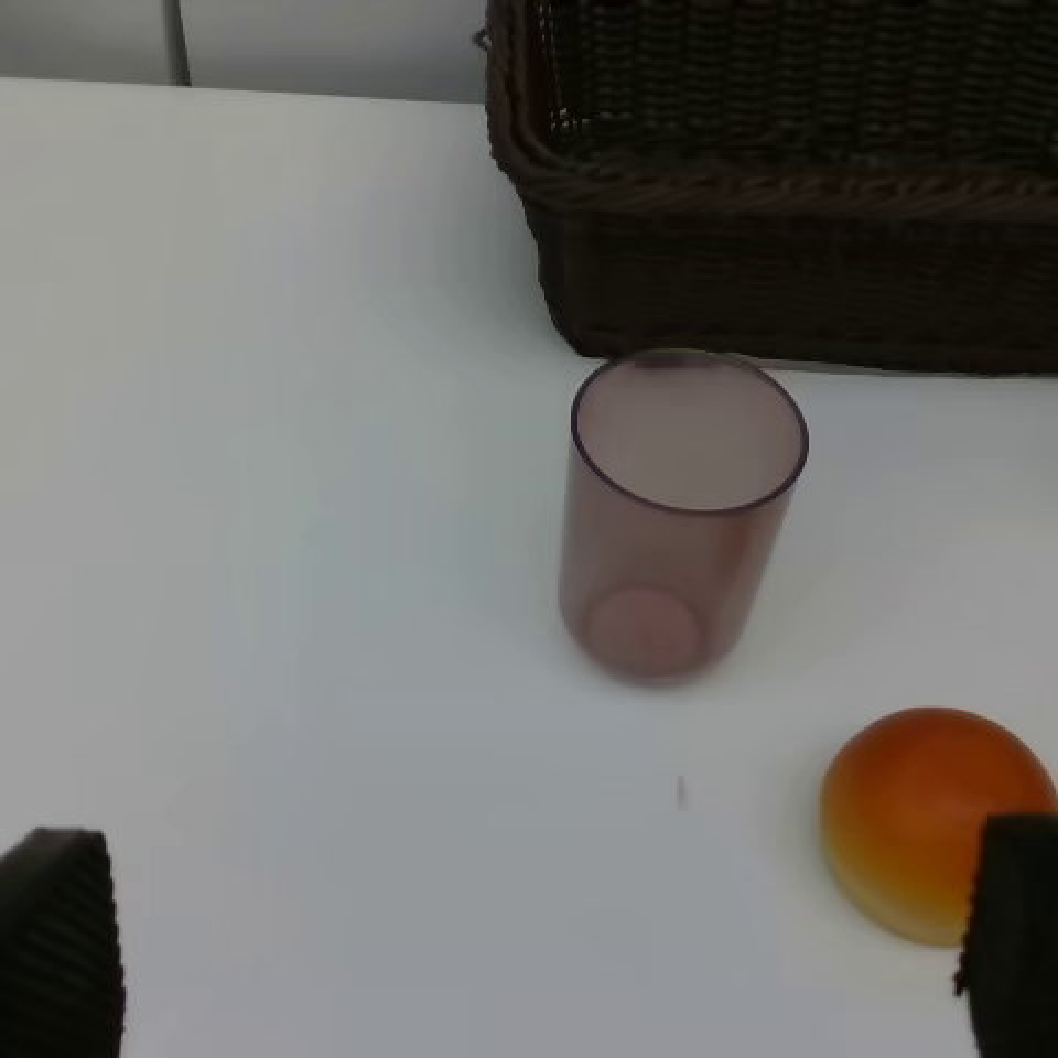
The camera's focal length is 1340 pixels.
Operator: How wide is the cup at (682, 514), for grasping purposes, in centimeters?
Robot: 6.5 cm
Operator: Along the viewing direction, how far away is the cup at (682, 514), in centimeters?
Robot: 37.8 cm
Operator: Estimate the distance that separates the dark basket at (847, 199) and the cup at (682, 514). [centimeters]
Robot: 15.4 cm
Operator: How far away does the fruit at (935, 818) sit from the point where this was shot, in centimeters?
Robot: 38.2 cm
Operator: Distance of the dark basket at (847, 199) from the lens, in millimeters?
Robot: 463 mm
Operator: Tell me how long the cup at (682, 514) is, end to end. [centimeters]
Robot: 11.0 cm
